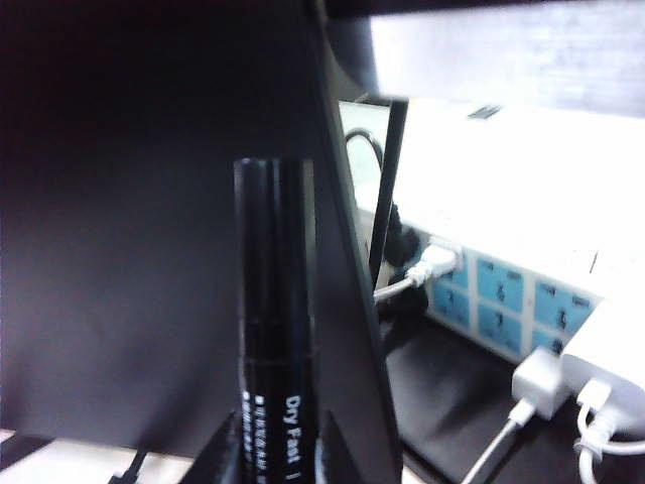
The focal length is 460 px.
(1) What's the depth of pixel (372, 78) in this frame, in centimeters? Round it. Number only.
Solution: 12
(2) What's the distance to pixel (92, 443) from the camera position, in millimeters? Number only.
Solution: 284
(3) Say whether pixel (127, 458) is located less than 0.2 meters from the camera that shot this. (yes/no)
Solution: no
